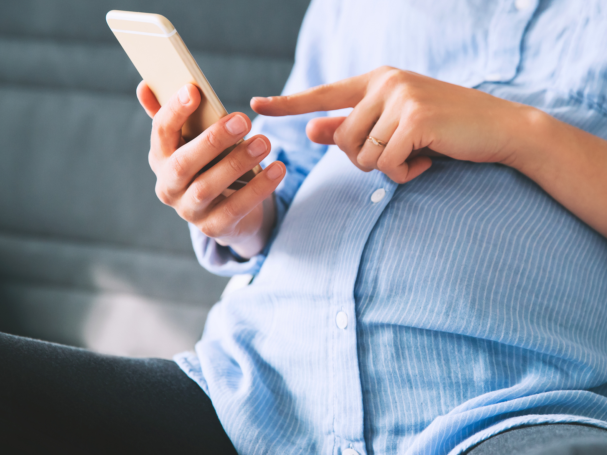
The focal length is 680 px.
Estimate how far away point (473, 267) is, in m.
0.432
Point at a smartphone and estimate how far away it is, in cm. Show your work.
Location: (170, 71)
Edges: (116, 9), (249, 179)
Apparent size = √((249 − 116)² + (179 − 9)²) = 216 px
Actual size ≈ 12.9 cm
Distance from the camera = focal length × actual size ÷ apparent size = 680 × 12.9 ÷ 216 = 40.6 cm
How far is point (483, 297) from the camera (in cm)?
42.5
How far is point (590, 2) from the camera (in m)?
0.515
